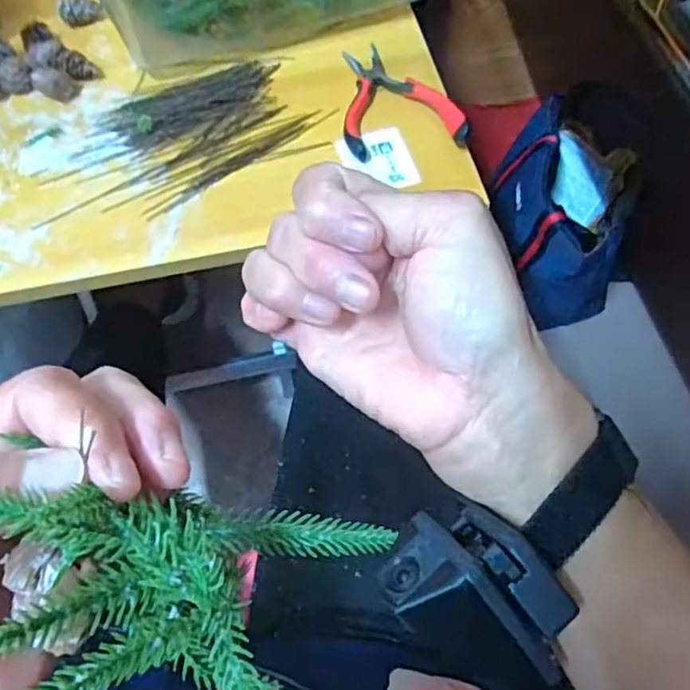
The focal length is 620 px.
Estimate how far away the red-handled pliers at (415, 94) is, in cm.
48.2
